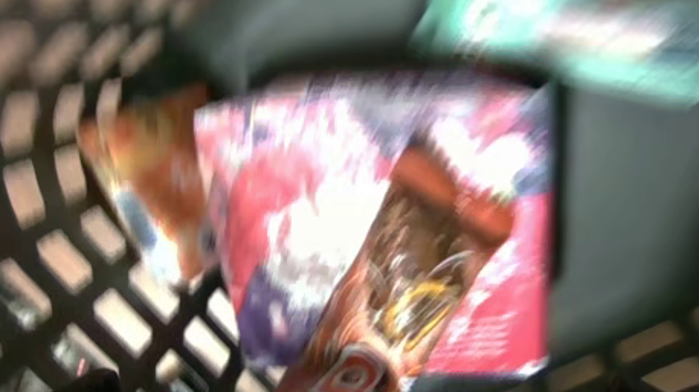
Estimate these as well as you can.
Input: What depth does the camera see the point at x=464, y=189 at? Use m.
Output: 0.174 m
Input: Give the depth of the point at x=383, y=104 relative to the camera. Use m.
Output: 0.172 m
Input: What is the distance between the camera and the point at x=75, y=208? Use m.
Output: 0.203 m
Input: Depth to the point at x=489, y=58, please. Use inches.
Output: 7.3 in
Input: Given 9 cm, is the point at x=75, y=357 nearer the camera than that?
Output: No
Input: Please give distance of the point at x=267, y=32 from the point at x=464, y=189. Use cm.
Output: 11.2 cm
